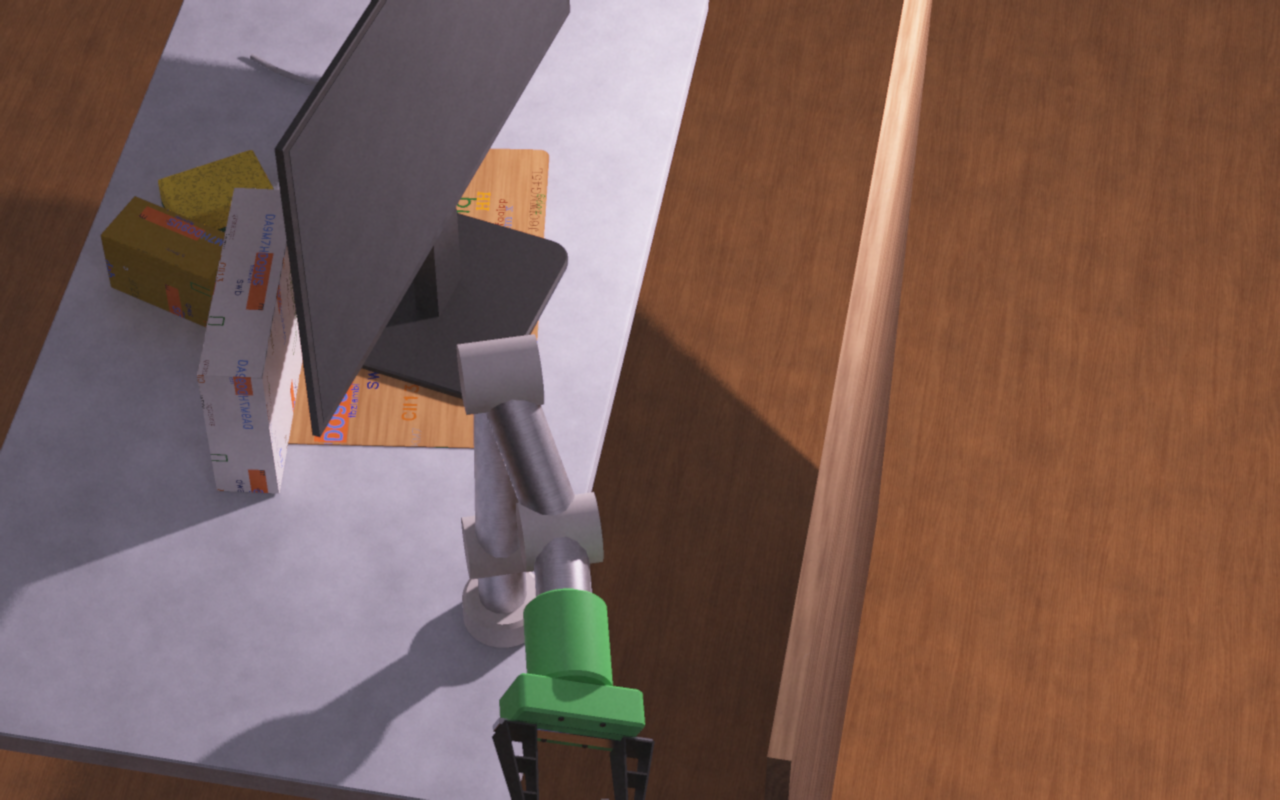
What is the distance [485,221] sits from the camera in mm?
3016

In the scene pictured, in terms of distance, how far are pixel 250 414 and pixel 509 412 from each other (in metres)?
0.473

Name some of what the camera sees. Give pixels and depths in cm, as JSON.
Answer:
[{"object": "sponge", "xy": [212, 188], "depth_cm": 301.2}, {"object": "monitor", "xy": [402, 193], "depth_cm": 269.2}]

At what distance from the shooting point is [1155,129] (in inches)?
173.30

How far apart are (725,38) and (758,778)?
52.04 inches

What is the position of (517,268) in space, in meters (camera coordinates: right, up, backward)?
(-0.123, 0.132, -2.975)

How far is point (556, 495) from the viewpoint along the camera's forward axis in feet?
7.645

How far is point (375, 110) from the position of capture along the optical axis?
256.3 cm

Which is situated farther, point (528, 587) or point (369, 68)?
point (528, 587)

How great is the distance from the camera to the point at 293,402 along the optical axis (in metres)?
2.867

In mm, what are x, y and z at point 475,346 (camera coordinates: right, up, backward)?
(-128, 42, -2318)

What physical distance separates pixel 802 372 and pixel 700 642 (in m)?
0.476

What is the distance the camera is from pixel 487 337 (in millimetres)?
2917

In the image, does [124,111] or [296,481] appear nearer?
[296,481]

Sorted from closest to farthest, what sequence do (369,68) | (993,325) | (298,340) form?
(369,68), (298,340), (993,325)

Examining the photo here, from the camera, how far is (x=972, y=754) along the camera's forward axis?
3.706 m

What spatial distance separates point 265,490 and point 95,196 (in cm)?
161.5

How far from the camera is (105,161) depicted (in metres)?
4.355
